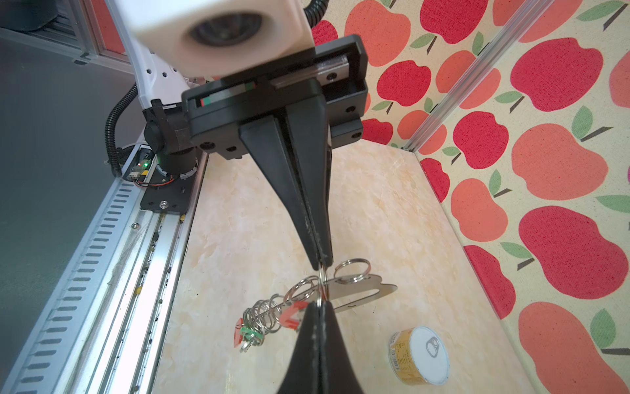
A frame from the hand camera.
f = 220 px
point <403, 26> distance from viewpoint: 59.5 centimeters
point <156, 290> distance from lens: 32.2 centimeters
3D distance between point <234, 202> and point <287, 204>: 37.3 centimeters
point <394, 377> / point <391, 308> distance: 10.6 centimeters
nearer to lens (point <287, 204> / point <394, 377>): point <287, 204>
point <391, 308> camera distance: 44.9 centimeters
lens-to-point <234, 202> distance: 45.0 centimeters
